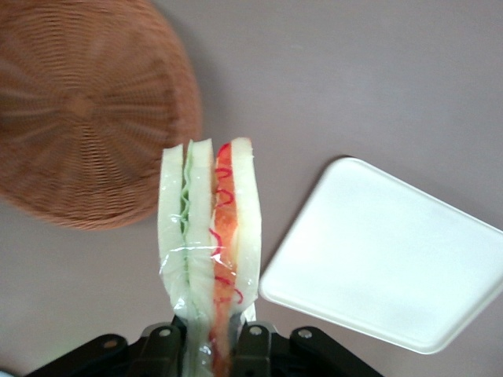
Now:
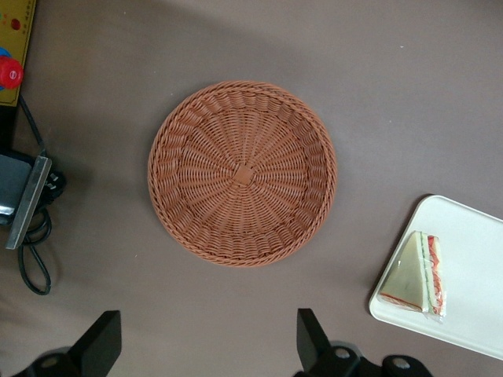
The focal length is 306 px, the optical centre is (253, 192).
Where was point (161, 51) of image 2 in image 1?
out of view
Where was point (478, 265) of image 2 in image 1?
[397, 247]
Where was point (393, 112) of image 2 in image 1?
[299, 31]
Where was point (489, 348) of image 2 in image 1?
[397, 335]
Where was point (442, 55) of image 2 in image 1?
out of view
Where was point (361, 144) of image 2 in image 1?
[252, 76]
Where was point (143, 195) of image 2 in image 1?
out of view
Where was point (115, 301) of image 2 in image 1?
out of view
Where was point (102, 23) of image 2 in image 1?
out of view
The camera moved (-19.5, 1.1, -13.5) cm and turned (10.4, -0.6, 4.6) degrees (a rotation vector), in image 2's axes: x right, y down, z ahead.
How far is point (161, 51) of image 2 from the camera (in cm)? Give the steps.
Same point in image 1: out of view, so can't triangulate
Estimated depth ≈ 48.3 cm
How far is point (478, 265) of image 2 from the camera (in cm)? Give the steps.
Same point in image 1: (397, 247)
Lens distortion: small
With the camera's turn undone = (397, 247) rotated by (-10.4, 0.6, -4.6) degrees = (414, 295)
Parallax in x = 414 - 478 = -64 px
Pixels from centre = 414 - 253 = 161 px
Depth = (focal length · move right - pixels from centre · move ahead) / parallax = (306 · (-19.5) - 161 · (-13.5)) / (-64) = (-5967 - (-2173.5)) / (-64) = -3793.5 / (-64) = 59.3 cm
